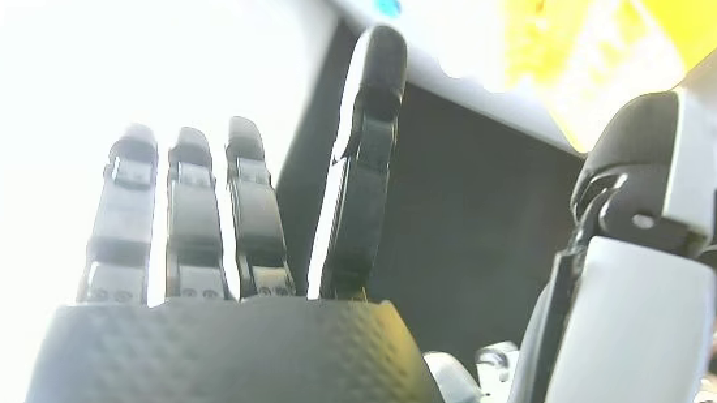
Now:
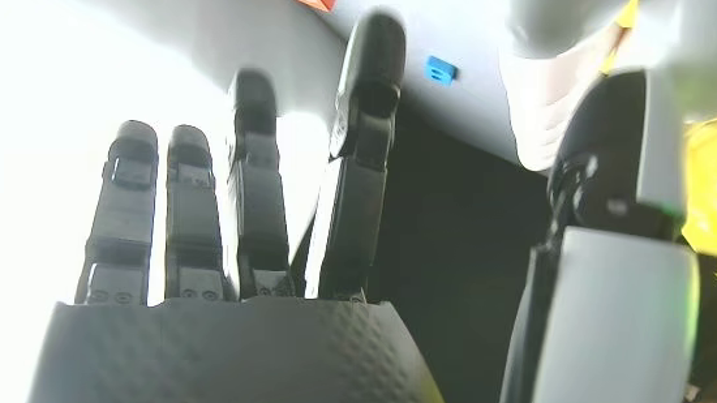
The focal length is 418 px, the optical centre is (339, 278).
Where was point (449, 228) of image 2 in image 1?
[406, 160]
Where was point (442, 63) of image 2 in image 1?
[389, 1]
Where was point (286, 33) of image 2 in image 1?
out of view
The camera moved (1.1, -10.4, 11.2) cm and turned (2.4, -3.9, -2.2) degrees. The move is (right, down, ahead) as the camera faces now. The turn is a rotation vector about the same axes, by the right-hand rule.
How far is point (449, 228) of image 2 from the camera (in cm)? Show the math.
In image 1: (406, 160)
Lens distortion: small
Corrected for the turn = (406, 160) rotated by (-2.4, 3.9, 2.2) degrees = (439, 180)
Parallax in y = 180 - 228 = -48 px
Pixels from centre = 180 - 278 = -98 px
Depth = (focal length * move down - pixels from centre * move ahead) / parallax = (418 * (-10.4) - (-98) * 11.2) / (-48) = (-4347.2 - (-1097.6)) / (-48) = -3249.6 / (-48) = 67.7 cm
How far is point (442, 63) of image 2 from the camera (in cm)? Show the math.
In image 1: (389, 1)
Lens distortion: too large to triangulate
Depth by eye: about 34.8 cm
